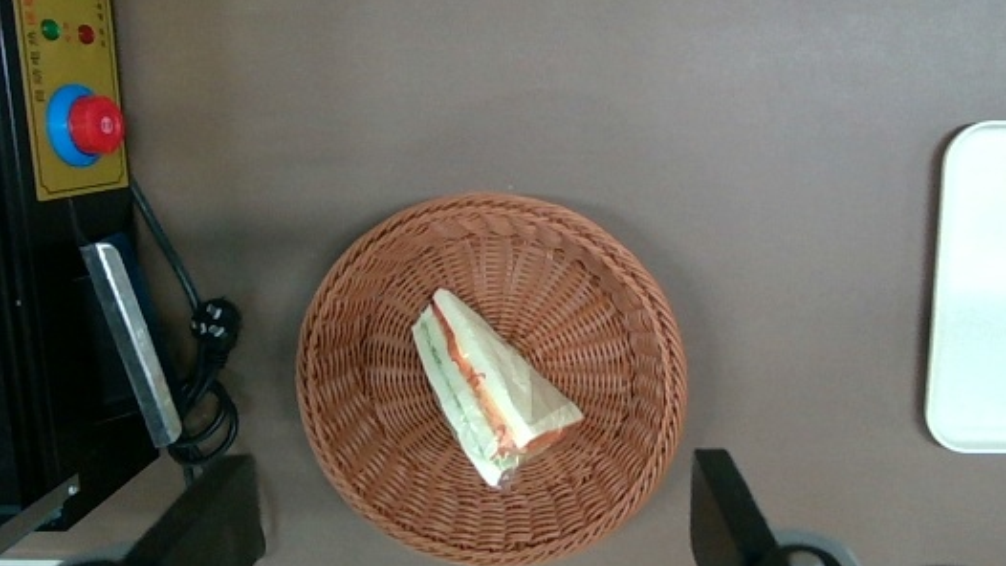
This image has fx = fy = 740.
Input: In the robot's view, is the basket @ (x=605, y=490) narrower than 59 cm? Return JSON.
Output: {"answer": true}
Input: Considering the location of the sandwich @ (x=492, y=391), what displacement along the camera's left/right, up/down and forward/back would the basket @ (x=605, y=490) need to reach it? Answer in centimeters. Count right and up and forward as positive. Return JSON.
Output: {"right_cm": -8.1, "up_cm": 9.6, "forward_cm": -7.1}
